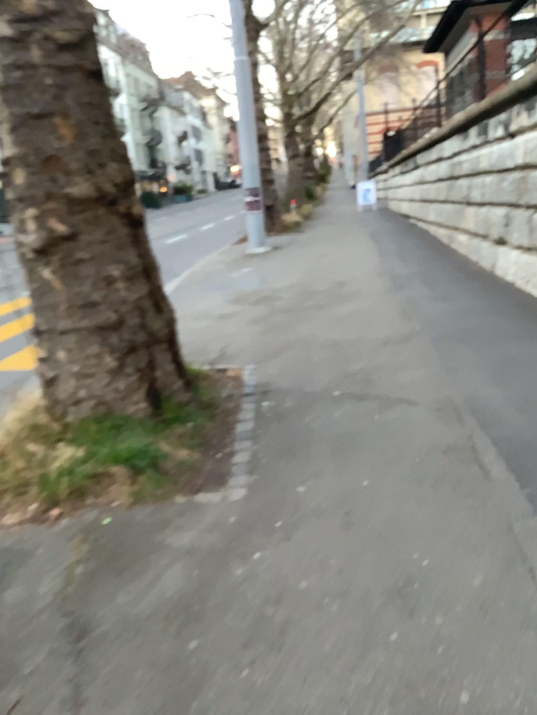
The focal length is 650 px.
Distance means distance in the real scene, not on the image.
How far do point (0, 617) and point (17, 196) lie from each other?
2.24 meters

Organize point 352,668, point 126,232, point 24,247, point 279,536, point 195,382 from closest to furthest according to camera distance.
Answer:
point 352,668, point 279,536, point 24,247, point 126,232, point 195,382

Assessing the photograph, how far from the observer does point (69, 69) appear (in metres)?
3.59

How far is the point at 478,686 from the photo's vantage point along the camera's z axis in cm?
191

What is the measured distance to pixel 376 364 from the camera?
4.95 m

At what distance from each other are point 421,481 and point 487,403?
1.10m

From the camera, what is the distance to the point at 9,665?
2.23 metres

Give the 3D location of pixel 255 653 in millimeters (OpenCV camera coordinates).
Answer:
(-42, 973, 2156)

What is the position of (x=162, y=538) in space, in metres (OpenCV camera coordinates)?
(-0.48, 0.82, 2.93)

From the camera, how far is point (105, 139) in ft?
12.5

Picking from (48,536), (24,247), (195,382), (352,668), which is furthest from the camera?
(195,382)

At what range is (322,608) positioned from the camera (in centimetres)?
234

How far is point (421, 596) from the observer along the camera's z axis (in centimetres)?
234

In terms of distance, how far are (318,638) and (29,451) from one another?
2.17 metres

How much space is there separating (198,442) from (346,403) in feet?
3.34

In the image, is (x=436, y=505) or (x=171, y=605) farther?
(x=436, y=505)

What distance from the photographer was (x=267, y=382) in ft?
15.9

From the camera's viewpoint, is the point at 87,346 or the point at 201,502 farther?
the point at 87,346

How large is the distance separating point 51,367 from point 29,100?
4.96ft

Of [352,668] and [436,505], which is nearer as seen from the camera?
[352,668]

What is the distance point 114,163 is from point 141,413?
1.52 meters

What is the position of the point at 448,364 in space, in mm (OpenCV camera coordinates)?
(1322, 53, 4785)

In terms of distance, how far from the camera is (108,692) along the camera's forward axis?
2.07m
